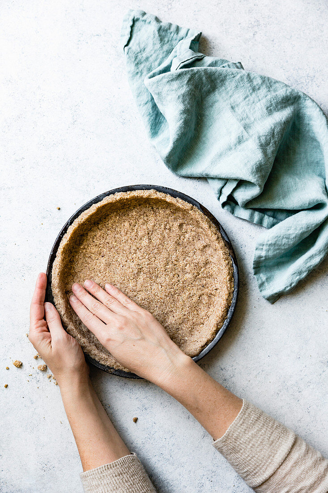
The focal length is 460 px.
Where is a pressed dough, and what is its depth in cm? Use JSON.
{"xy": [147, 266], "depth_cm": 63.0}
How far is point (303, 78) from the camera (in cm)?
66.2
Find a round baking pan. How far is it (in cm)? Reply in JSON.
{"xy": [174, 195], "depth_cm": 61.8}
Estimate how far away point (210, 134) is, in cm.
63.8
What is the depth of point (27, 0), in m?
0.668
